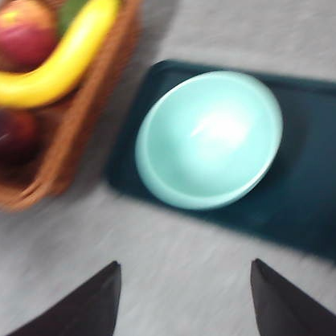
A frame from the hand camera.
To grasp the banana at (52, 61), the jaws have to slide left.
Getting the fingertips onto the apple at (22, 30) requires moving 180 mm to the left, 87 mm up and 338 mm forward.
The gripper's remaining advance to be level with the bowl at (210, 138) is 247 mm.
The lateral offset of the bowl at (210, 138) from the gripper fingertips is 26 mm to the right.
